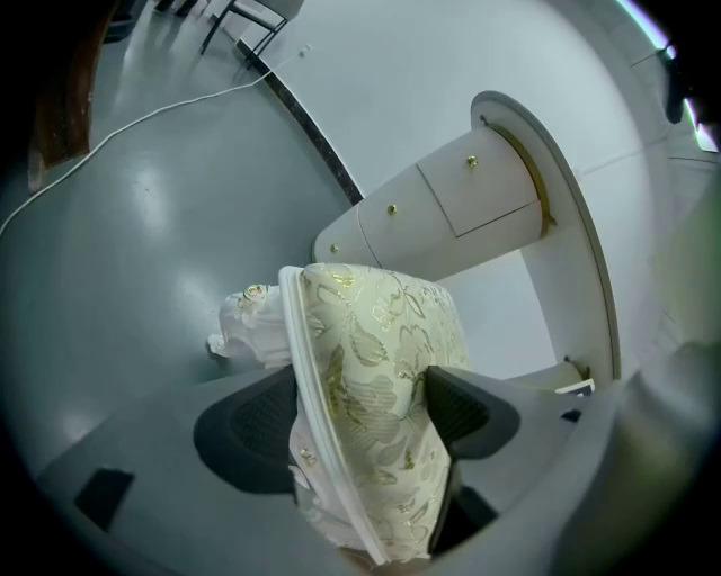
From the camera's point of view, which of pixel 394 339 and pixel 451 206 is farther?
pixel 451 206

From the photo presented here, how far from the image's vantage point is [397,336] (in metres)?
0.089

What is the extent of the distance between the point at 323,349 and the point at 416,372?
0.175 ft

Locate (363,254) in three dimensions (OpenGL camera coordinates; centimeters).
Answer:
(0.2, 8.9, -46.6)

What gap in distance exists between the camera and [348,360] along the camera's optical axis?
0.238 ft

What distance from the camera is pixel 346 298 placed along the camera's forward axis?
0.268 feet

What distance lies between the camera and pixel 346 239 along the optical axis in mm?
480

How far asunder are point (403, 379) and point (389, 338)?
2.4 cm

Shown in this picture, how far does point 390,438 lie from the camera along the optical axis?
0.069m

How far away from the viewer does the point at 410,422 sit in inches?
2.99

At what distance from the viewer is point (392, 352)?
0.083 meters

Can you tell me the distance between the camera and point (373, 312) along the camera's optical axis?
87mm

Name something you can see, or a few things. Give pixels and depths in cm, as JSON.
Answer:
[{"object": "fabric", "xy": [362, 326], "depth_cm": 7.9}]

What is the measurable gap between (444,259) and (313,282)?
0.409m

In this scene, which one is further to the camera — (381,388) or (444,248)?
(444,248)

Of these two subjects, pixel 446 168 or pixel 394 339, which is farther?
pixel 446 168

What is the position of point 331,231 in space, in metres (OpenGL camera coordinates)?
(-0.096, 0.175, -0.514)

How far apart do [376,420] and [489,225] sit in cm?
42.4
